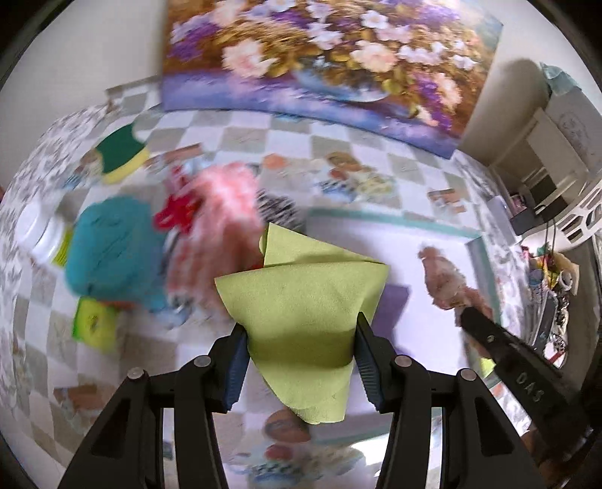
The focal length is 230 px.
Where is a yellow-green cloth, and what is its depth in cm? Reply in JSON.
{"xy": [297, 308], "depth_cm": 10.1}
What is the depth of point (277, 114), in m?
0.338
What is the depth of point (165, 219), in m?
0.160
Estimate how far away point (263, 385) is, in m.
0.188
